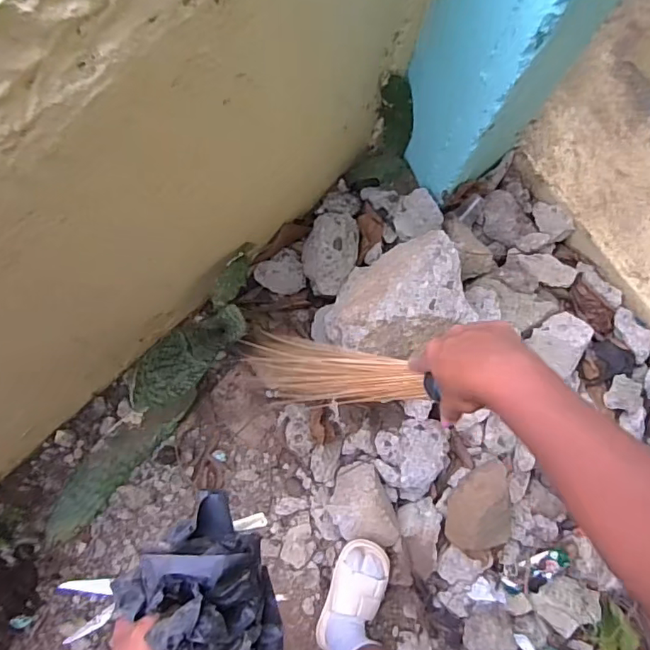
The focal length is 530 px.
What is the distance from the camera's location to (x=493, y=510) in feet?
3.239

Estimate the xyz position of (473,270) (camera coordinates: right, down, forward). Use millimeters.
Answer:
(312, -112, 1106)

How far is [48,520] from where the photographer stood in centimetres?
97.3

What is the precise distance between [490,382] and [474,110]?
2.062 feet

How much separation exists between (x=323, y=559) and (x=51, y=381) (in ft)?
1.975

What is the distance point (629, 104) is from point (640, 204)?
0.798 ft

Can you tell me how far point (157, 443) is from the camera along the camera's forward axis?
3.368 ft

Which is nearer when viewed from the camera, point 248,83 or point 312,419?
point 248,83

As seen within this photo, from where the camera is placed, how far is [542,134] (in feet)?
3.801

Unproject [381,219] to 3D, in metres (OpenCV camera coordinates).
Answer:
(0.125, -0.224, 1.161)

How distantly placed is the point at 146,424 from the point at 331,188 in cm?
62.6

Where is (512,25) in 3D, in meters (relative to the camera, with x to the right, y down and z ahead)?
(0.242, -0.383, 0.700)

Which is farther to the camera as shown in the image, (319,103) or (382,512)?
(382,512)

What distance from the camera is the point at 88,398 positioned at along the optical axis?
98.9 centimetres

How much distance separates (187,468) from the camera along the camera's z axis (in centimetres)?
103.9

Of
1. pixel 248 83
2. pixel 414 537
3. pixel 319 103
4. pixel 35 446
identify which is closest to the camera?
pixel 248 83

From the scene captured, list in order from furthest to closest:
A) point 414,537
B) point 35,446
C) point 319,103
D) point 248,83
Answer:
point 414,537 > point 35,446 > point 319,103 > point 248,83

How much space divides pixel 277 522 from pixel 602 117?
3.685 ft

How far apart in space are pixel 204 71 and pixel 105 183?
0.509 feet

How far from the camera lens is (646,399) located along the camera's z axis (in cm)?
116.7

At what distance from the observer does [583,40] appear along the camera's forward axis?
2.617 feet

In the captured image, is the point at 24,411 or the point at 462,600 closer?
the point at 24,411

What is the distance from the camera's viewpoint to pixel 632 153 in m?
1.162
